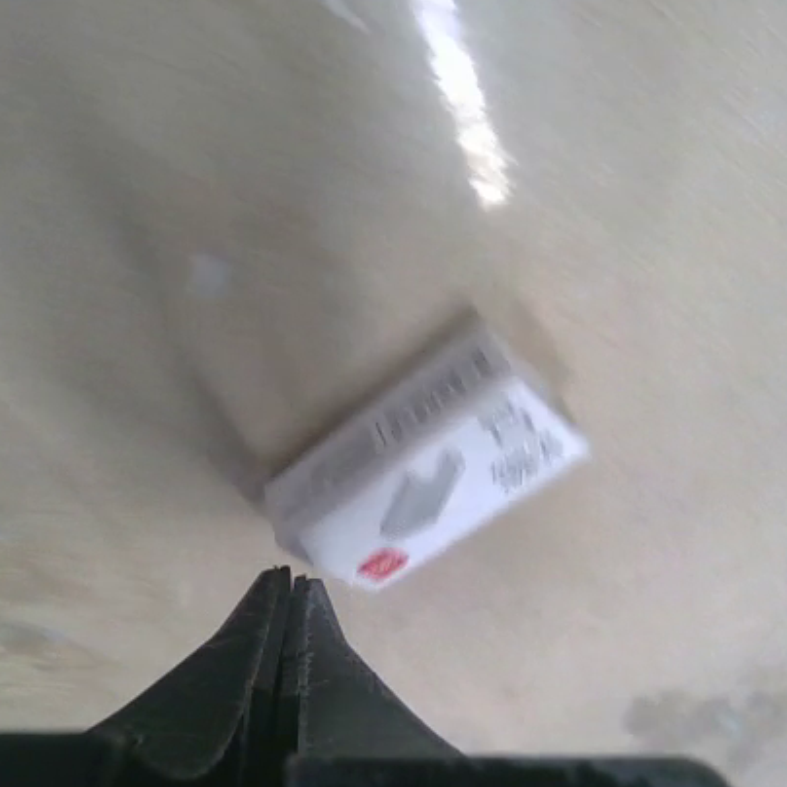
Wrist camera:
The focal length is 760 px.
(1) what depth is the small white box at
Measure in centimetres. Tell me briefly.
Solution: It's 13.2 cm away.
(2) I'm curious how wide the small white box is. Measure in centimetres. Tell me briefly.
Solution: About 3.1 cm, judging by the image.
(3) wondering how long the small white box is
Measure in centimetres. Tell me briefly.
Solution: Approximately 5.1 cm.
